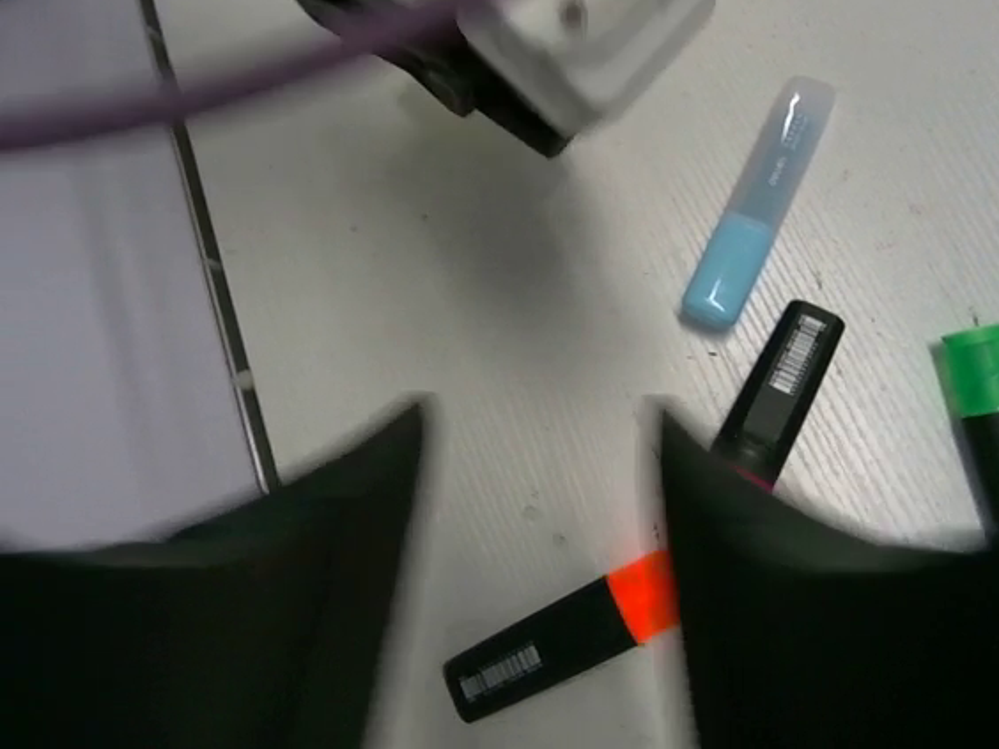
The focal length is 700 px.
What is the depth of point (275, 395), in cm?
31.5
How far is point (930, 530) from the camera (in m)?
0.26
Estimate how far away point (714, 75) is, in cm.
32.0
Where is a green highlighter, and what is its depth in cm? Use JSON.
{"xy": [994, 399], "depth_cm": 25.4}
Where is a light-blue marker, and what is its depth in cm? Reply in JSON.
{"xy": [734, 257], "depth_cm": 28.0}
